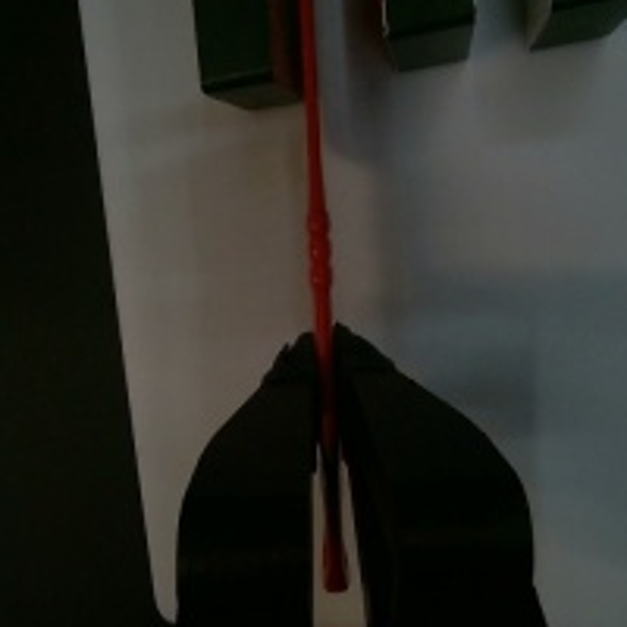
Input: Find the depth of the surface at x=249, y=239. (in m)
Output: 0.169m
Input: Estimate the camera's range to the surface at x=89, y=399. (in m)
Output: 0.198m
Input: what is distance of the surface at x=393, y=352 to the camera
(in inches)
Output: 6.4in
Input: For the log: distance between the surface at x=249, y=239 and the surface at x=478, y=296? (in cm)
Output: 7.7cm
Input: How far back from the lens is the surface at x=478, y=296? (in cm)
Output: 15.3cm
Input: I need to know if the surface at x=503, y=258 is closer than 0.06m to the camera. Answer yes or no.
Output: No
